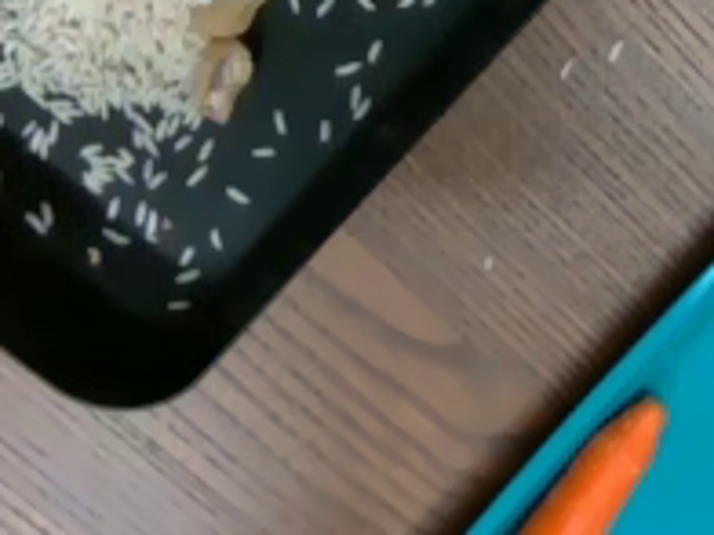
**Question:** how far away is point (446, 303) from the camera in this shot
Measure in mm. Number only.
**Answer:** 327

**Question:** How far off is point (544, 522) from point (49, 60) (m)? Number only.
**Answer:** 0.177

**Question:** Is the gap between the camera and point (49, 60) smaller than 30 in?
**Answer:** yes

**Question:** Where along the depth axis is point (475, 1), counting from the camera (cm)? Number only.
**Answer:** 30.0

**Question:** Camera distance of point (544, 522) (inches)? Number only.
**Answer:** 12.7

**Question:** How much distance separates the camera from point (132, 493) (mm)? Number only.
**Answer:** 351

